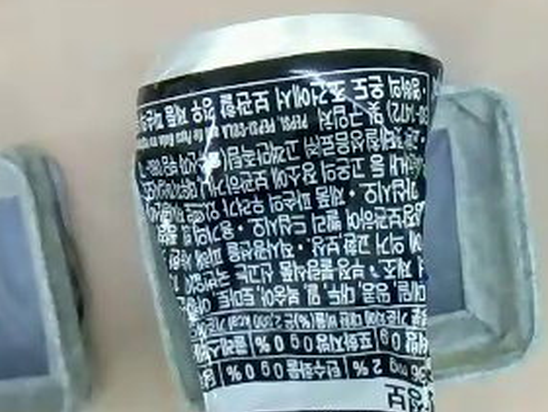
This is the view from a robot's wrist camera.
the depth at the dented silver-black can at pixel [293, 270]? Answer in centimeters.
Looks like 9.8 centimeters.

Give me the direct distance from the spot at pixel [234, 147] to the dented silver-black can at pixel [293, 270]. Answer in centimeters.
2.0 centimeters

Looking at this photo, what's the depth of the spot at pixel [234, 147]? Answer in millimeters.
It's roughly 101 millimeters from the lens.

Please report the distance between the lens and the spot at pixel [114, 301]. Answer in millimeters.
It's roughly 596 millimeters from the lens.

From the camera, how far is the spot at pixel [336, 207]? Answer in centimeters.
Depth: 9.7 centimeters.

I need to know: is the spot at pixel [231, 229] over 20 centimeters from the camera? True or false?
False

